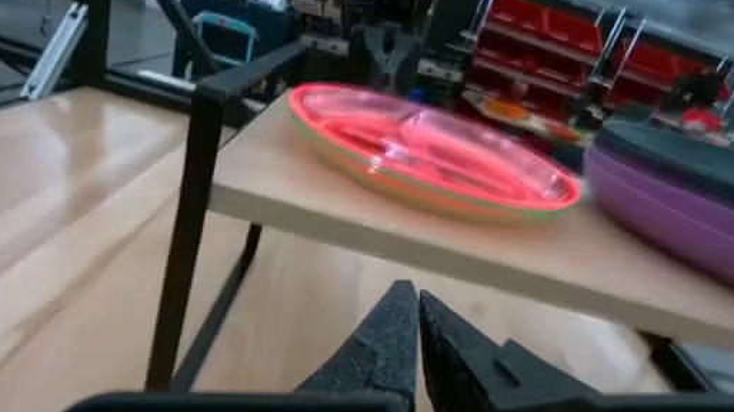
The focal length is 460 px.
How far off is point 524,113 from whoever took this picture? It's about 124.4 inches away.
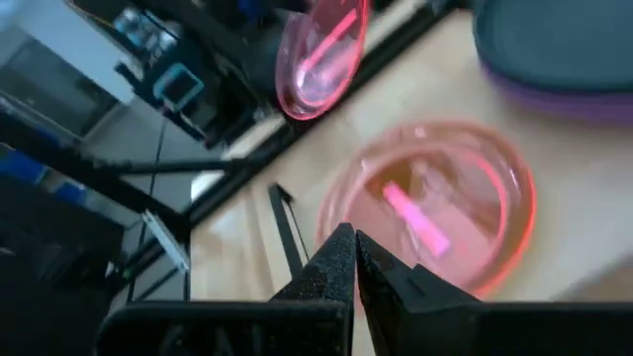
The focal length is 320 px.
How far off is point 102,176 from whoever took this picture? It's about 23.0 inches away.
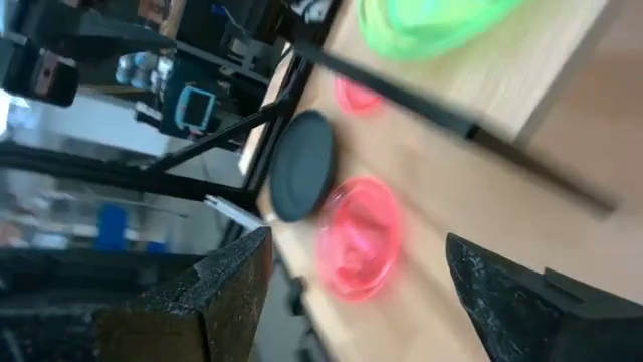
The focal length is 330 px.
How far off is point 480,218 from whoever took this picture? It's about 11.8 inches away.
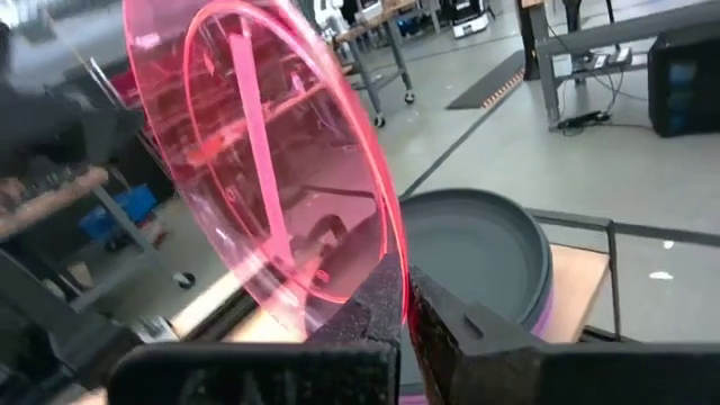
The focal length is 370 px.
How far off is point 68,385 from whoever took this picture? It's about 19.4 inches away.
